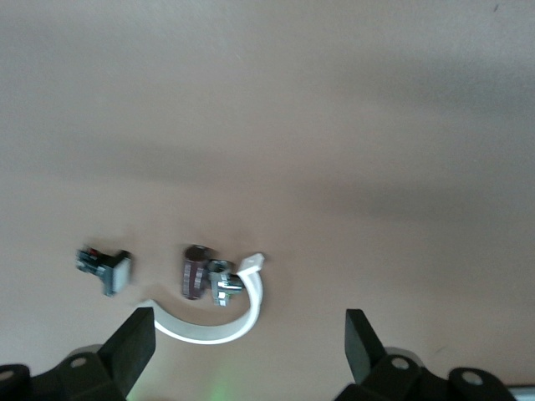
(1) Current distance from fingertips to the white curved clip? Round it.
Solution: It measures 0.30 m.
